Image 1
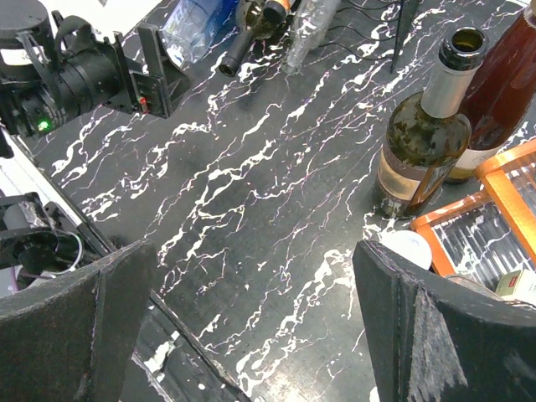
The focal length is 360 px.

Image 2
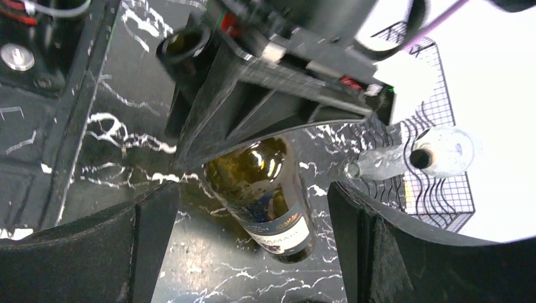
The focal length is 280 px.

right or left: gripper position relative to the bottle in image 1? left
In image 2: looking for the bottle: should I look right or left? right
